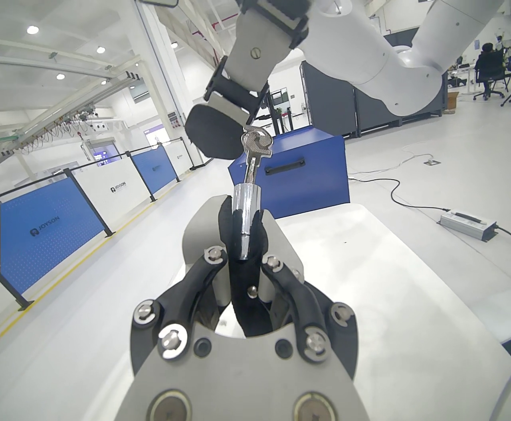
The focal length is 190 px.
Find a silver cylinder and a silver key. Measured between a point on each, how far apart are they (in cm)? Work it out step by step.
Silver cylinder: pixel (247, 193), depth ≈ 12.6 cm
Silver key: pixel (258, 142), depth ≈ 14.2 cm
Offset in the image plane ≈ 4.1 cm
Depth offset = 14.2 - 12.6 = 1.6 cm
Distance = √(offset in the image plane² + depth offset²) = √(4.1² + 1.6²) = 4.4 cm
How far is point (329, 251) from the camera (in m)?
0.47
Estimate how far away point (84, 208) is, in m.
2.85
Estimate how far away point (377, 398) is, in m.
0.21
